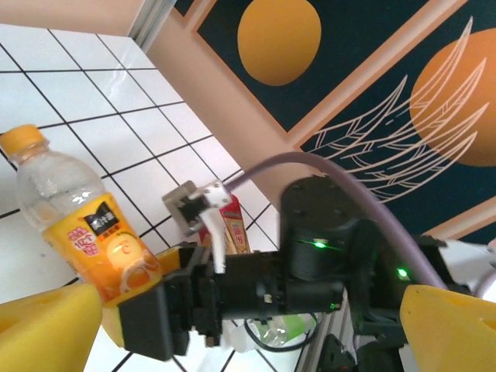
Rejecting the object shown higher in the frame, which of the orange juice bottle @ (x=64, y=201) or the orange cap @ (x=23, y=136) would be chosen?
the orange juice bottle

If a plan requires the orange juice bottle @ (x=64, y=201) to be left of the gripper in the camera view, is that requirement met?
yes

